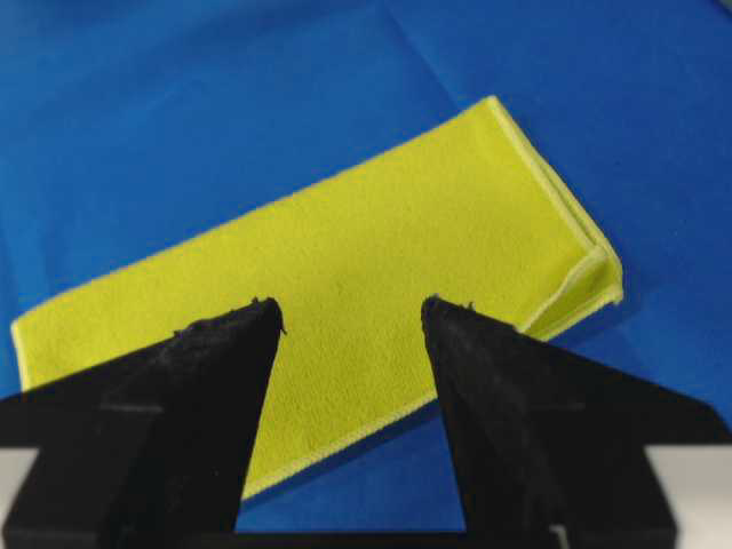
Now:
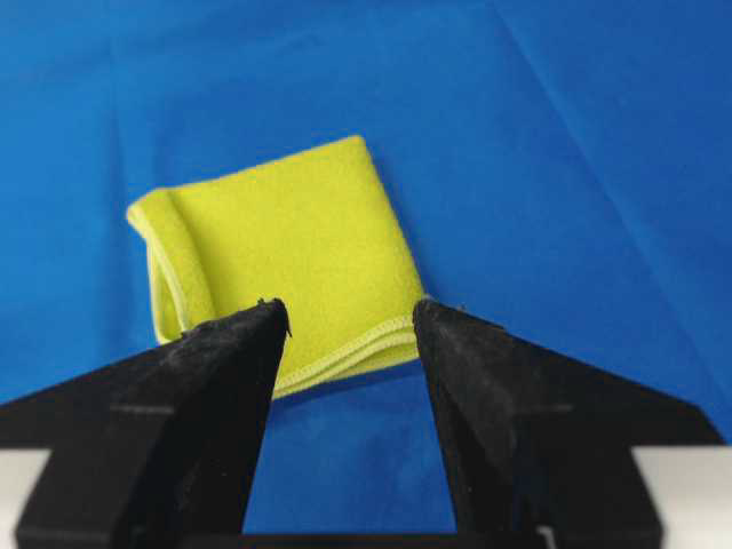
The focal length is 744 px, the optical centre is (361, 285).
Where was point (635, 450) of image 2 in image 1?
on the gripper
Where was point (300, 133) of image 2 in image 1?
[199, 209]
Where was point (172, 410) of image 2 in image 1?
on the gripper
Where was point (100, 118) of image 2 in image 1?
out of view
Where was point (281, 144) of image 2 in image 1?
[182, 226]
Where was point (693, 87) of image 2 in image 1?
[610, 74]
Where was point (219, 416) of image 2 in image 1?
on the gripper
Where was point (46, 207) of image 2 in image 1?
out of view
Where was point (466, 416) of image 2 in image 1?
on the gripper
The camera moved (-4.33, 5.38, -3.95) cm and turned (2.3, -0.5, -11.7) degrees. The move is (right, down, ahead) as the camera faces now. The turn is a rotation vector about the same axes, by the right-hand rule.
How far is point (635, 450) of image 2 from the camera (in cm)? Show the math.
Same point in image 1: it moves with the camera, so can't triangulate
Depth: about 7.8 cm
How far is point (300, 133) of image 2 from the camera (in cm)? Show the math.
Same point in image 1: (199, 209)
Lens distortion: small
With the camera's turn undone = (199, 209) rotated by (-2.3, 0.5, 11.7) degrees = (222, 209)
Parallax in x = 222 - 300 = -78 px
Pixels from centre = 222 - 361 = -139 px
Depth = (focal length * move right - pixels from centre * move ahead) / parallax = (744 * (-4.33) - (-139) * (-3.95)) / (-78) = (-3221.52 - 549.05) / (-78) = -3770.57 / (-78) = 48.3 cm
